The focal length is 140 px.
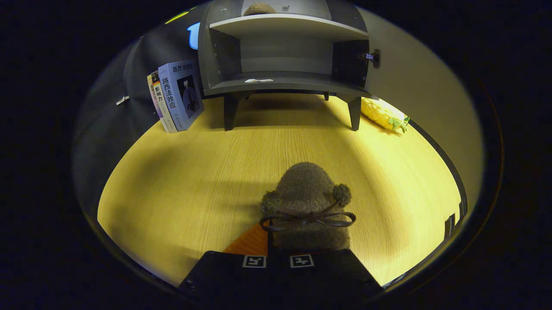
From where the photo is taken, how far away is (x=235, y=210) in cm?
17.5

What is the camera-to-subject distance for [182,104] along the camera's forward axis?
0.30 metres

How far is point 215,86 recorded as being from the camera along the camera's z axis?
0.777 feet

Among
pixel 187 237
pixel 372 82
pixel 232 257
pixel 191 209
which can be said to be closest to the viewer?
pixel 232 257

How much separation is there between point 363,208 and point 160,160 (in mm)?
416

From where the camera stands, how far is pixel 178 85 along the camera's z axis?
0.25m

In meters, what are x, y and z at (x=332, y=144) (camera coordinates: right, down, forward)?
(0.115, -0.040, 0.289)

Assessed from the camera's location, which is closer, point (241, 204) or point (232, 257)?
point (232, 257)

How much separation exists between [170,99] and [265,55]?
1.344 ft

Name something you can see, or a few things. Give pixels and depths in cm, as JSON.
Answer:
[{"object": "wooden table", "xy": [181, 181], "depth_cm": 20.5}]

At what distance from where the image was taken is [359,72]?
24.9 centimetres

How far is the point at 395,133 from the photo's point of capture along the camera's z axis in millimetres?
366

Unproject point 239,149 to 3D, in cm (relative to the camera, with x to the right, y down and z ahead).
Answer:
(-7.9, -2.5, 27.0)

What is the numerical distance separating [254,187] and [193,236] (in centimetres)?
12.4

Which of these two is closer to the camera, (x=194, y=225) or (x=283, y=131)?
(x=194, y=225)

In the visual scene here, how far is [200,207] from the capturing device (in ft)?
0.56

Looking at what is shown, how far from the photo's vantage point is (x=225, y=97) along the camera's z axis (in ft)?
0.94

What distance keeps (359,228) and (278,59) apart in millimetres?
649
